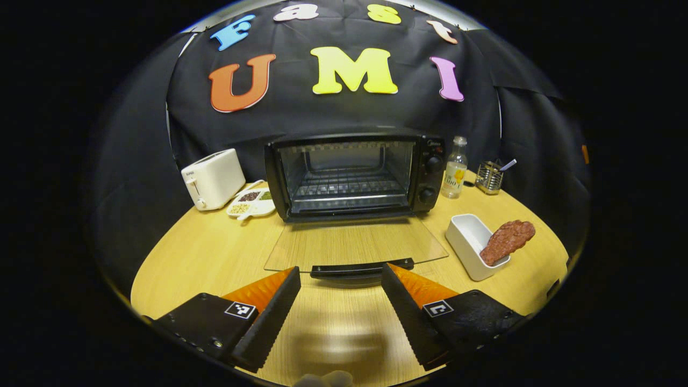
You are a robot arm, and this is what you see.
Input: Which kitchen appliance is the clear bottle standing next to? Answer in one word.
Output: Oven
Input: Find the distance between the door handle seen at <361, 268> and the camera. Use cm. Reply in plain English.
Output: I'd say 20.1 centimetres.
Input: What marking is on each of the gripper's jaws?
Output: Each jaw has a square black-and-white marker on it.
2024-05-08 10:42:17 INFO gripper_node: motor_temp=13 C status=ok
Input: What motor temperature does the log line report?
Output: The log line reports a motor temperature of 13 C.
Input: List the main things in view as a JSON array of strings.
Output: ["toaster oven", "white toaster", "divided white dish", "clear bottle", "metal holder", "white rectangular dish", "reddish-brown lumpy item", "wooden table", "black curtain", "colorful letters", "gripper jaws"]
